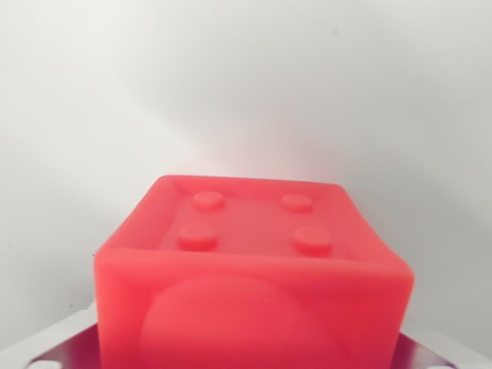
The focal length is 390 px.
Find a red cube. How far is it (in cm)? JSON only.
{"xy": [226, 273], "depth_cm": 6.7}
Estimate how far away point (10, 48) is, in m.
0.10
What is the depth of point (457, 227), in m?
0.12
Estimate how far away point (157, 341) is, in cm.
7.2
